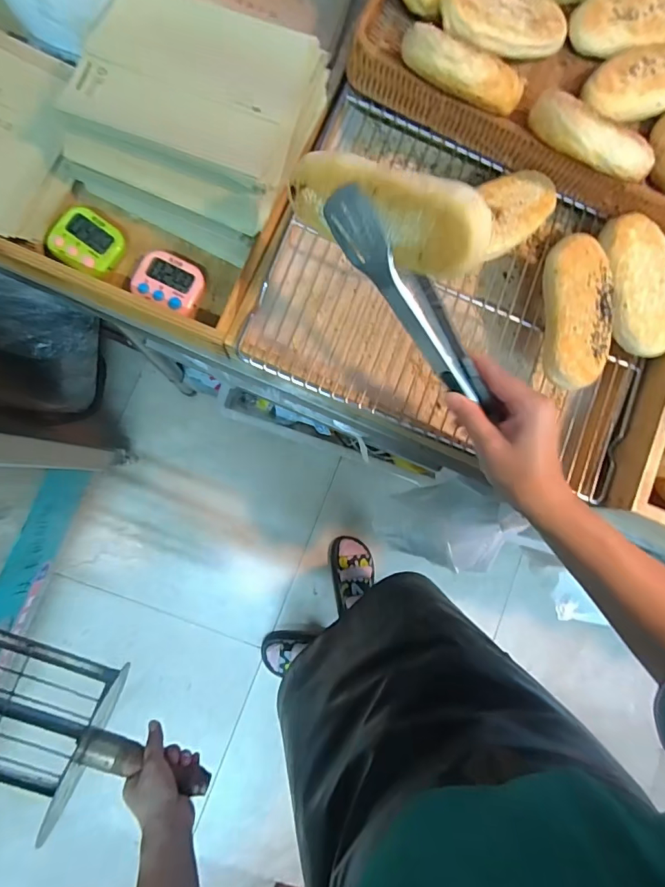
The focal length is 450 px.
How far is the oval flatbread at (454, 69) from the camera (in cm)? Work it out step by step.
Endpoints: (401, 39), (520, 100)
True size ~ 11.6 cm
Size in the image = sqrt((520 - 401)**2 + (100 - 39)**2) = 134 px
Depth = focal length * true size / size in the image = 450 * 11.6 / 134 = 39.0 cm
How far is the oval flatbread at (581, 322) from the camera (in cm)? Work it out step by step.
Endpoints: (578, 233), (576, 391)
True size ~ 15.8 cm
Size in the image = sqrt((578 - 576)**2 + (391 - 233)**2) = 158 px
Depth = focal length * true size / size in the image = 450 * 15.8 / 158 = 45.0 cm
